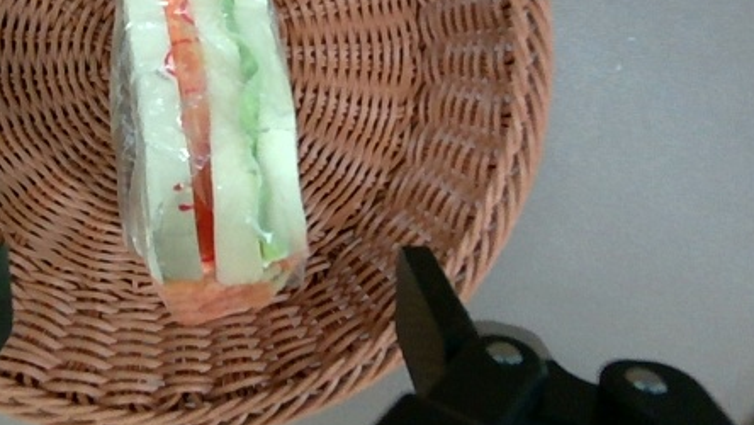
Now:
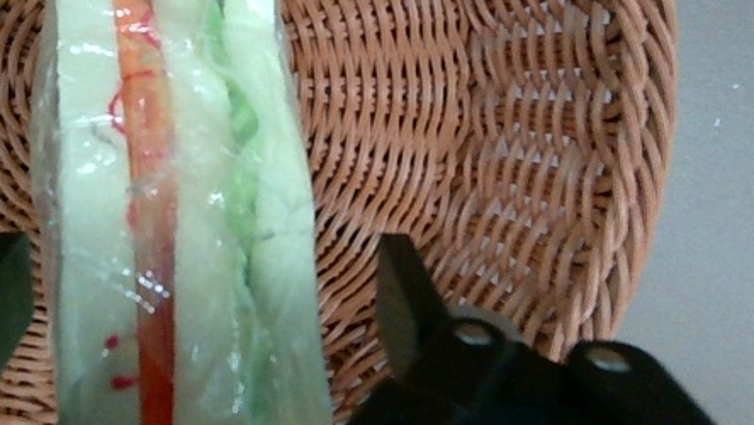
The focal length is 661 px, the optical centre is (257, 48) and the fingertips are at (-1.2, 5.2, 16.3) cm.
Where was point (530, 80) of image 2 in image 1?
[459, 39]
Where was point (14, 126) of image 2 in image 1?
[90, 91]
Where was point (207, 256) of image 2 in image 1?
[229, 140]
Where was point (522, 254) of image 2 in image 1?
[458, 164]
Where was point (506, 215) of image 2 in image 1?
[448, 138]
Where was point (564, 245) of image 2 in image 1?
[484, 154]
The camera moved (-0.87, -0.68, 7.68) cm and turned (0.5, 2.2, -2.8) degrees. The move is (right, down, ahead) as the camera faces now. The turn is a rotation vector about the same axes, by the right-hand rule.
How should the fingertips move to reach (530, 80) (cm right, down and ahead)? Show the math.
Same point in image 1: (459, 39)
Lens distortion: small
With the camera's turn undone = (459, 39) rotated by (-0.5, -2.2, 2.8) degrees = (432, 54)
Shift in x = 432 - 530 = -98 px
Pixels from centre = 432 - 257 = 175 px
Depth = (focal length × move right - pixels from centre × move ahead) / shift = (661 × (-0.87) - 175 × 7.68) / (-98) = (-575.07 - 1344) / (-98) = -1919.07 / (-98) = 19.6 cm
Right of the camera = (x - centre x) × depth / focal length = (530 - 257) × 19.6 / 661 = 8.1 cm
Down from the camera = (y - centre y) × depth / focal length = (80 - 48) × 19.6 / 661 = 0.9 cm
From the fingertips = (right, down, depth) - fingertips = (8.1, 0.9, 19.6) - (-1.2, 5.2, 16.3) = (9.3, -4.3, 3.3) cm
If I closed now, would that point be between the fingertips? no
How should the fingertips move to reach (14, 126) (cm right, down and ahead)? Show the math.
Same point in image 1: (90, 91)
Lens distortion: small
With the camera's turn undone = (90, 91) rotated by (-0.5, -2.2, 2.8) degrees = (61, 88)
Shift in x = 61 - 14 = 47 px
Pixels from centre = 61 - 257 = -196 px
Depth = (focal length × move right - pixels from centre × move ahead) / shift = (661 × (-0.87) - (-196) × 7.68) / 47 = (-575.07 - (-1505.28)) / 47 = 930.21 / 47 = 19.8 cm
Right of the camera = (x - centre x) × depth / focal length = (14 - 257) × 19.8 / 661 = -7.3 cm
Down from the camera = (y - centre y) × depth / focal length = (126 - 48) × 19.8 / 661 = 2.3 cm
From the fingertips = (right, down, depth) - fingertips = (-7.3, 2.3, 19.8) - (-1.2, 5.2, 16.3) = (-6.1, -2.9, 3.5) cm
If I closed now, would that point be between the fingertips? no
